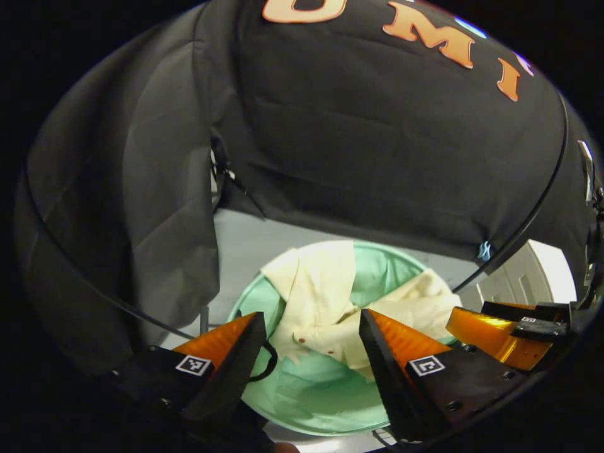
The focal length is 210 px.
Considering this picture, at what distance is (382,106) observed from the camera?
530 mm

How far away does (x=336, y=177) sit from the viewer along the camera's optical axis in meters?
0.79

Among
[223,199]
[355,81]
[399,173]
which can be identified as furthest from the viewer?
[223,199]

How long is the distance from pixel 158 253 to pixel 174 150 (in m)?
0.38

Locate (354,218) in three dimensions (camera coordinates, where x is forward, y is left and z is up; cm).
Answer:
(94.0, -25.1, 4.3)

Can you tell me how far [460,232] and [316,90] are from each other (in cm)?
96.4

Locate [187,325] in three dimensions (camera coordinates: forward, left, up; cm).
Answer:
(57.3, 42.9, -41.1)

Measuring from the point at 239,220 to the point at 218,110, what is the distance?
0.57 m

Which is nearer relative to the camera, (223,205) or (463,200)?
(463,200)

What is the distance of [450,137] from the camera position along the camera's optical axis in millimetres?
528

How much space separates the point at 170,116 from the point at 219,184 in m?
0.44

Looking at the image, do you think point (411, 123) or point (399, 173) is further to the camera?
point (399, 173)

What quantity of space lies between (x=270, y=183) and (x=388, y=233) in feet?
2.12

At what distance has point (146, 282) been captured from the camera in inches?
18.27

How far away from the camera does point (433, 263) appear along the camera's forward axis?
0.93m

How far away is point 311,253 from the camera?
295 mm

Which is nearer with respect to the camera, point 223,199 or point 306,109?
point 306,109

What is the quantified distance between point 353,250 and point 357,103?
570mm

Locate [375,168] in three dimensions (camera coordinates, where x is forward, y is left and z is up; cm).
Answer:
(72.0, -28.7, 26.0)

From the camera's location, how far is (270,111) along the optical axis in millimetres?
612

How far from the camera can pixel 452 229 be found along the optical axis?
80.1cm

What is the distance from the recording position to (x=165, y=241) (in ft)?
1.78

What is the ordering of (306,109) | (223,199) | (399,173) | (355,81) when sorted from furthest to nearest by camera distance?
(223,199) → (399,173) → (306,109) → (355,81)
